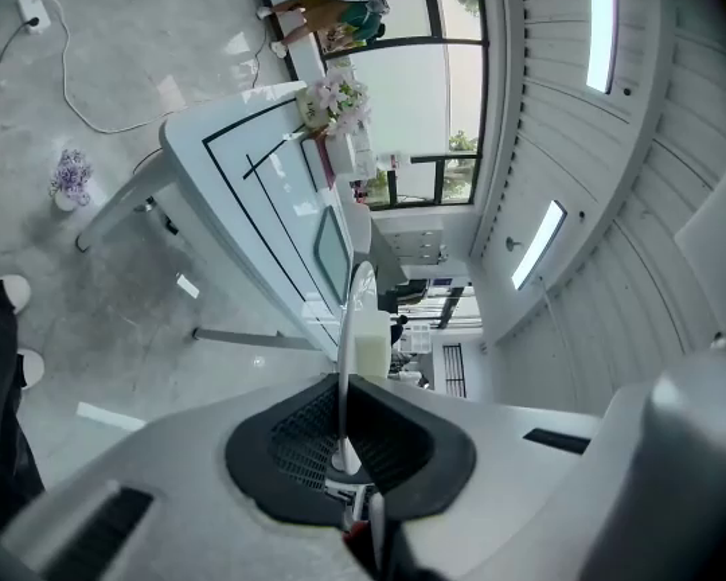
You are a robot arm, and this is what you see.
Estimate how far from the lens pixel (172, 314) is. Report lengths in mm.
743mm
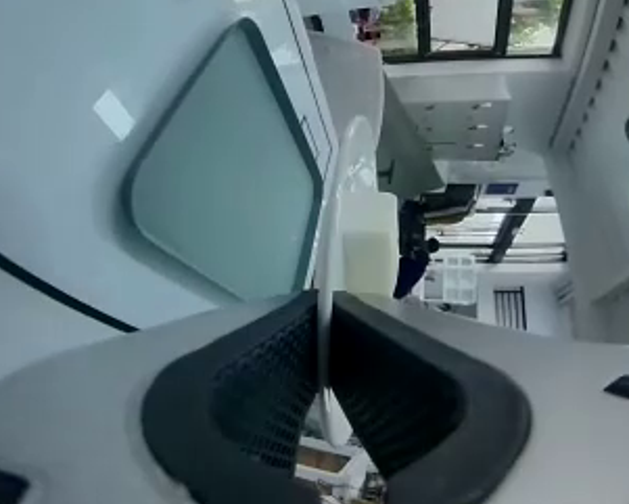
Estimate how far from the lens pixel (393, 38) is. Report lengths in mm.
2799mm
